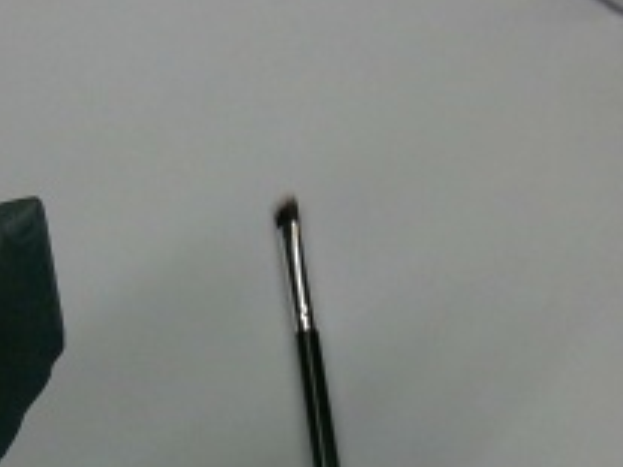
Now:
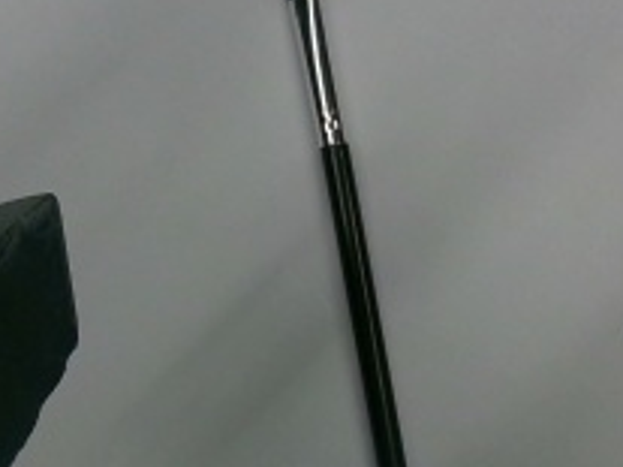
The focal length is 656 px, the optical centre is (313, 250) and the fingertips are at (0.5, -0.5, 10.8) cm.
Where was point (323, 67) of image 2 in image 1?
[302, 274]
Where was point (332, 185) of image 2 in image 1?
[304, 363]
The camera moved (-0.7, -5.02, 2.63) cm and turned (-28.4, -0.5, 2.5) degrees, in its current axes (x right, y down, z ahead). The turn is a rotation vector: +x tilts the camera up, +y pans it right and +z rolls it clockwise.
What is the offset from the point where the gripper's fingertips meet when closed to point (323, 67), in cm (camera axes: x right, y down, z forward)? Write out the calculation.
Match in image 1: (302, 274)
Lens distortion: small
Without the rotation = (302, 274) rotated by (28.4, 0.5, -2.5) degrees = (300, -74)
Shift in y = -74 - 67 = -141 px
Pixels from centre = -74 - 250 = -324 px
Depth = (focal length · move down - pixels from centre · move ahead) / shift = (656 · (-5.02) - (-324) · 2.63) / (-141) = (-3293.12 - (-852.12)) / (-141) = -2441 / (-141) = 17.3 cm
Right of the camera = (x - centre x) · depth / focal length = (323 - 313) · 17.3 / 656 = 0.3 cm
Down from the camera = (y - centre y) · depth / focal length = (67 - 250) · 17.3 / 656 = -4.8 cm
From the fingertips = (right, down, depth) - fingertips = (0.3, -4.8, 17.3) - (0.5, -0.5, 10.8) = (-0.2, -4.3, 6.5) cm
Between the fingers? no
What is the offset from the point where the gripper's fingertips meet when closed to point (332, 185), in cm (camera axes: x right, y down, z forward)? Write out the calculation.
Match in image 1: (304, 363)
Lens distortion: small
Without the rotation = (304, 363) rotated by (28.4, 0.5, -2.5) degrees = (307, 29)
Shift in y = 29 - 185 = -156 px
Pixels from centre = 29 - 250 = -221 px
Depth = (focal length · move down - pixels from centre · move ahead) / shift = (656 · (-5.02) - (-221) · 2.63) / (-156) = (-3293.12 - (-581.23)) / (-156) = -2711.89 / (-156) = 17.4 cm
Right of the camera = (x - centre x) · depth / focal length = (332 - 313) · 17.4 / 656 = 0.5 cm
Down from the camera = (y - centre y) · depth / focal length = (185 - 250) · 17.4 / 656 = -1.7 cm
From the fingertips = (right, down, depth) - fingertips = (0.5, -1.7, 17.4) - (0.5, -0.5, 10.8) = (0.0, -1.2, 6.6) cm
Between the fingers? no
